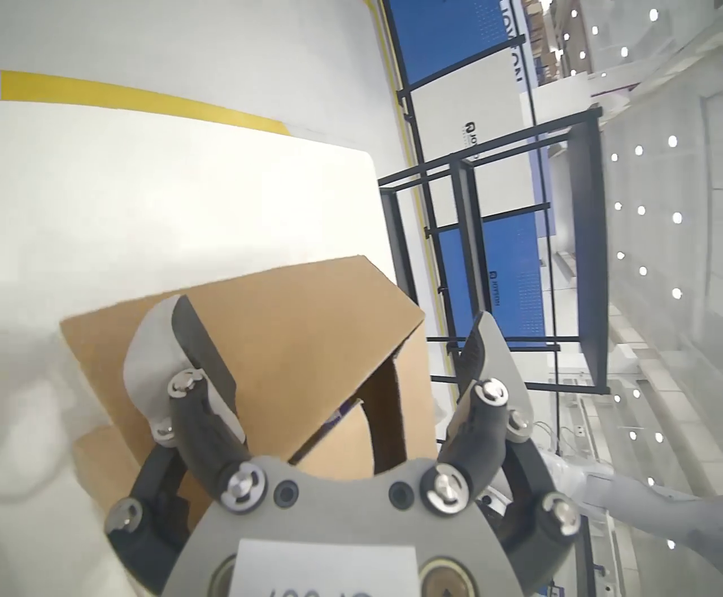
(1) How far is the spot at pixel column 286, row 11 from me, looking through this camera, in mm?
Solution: Close to 1344 millimeters.
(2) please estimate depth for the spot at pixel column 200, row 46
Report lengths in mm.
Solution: I'd estimate 945 millimeters.
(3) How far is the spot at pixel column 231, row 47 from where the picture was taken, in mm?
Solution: 1061 millimeters from the camera.
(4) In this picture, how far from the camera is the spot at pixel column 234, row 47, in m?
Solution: Approximately 1.074 meters.
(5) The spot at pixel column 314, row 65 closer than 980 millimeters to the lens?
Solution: No.
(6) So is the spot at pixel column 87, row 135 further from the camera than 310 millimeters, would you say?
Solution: No.
